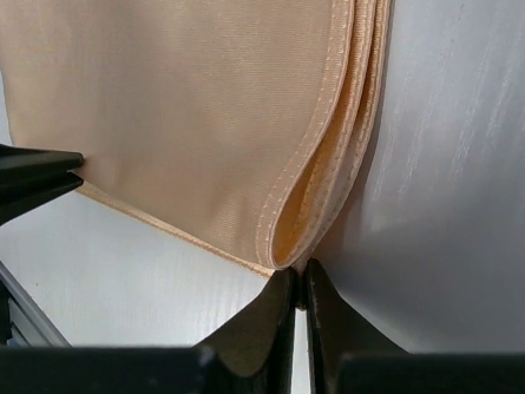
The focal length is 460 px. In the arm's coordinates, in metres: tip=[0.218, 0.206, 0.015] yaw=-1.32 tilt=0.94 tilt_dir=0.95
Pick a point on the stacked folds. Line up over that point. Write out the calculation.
Stacked folds: pixel (176, 84)
Where the gripper would land: (302, 266)
Gap right in the image: about -0.059 m
Gap up in the image: about 0.060 m
Image right, in the arm's axes = (cos(yaw), sin(yaw)) = (cos(-1.32), sin(-1.32)) = (0.248, -0.969)
Image up, in the arm's axes = (-sin(yaw), cos(yaw)) = (0.969, 0.248)
Move = gap right * image right + gap up * image up = -0.059 * (0.248, -0.969) + 0.060 * (0.969, 0.248) = (0.044, 0.072) m
Target = tip + move = (0.218, 0.206) + (0.044, 0.072) = (0.262, 0.278) m
Length of the move = sqrt(0.044^2 + 0.072^2) = 0.084 m
Lined up before the move (within 0.02 m)? 0.084 >= 0.02, so no
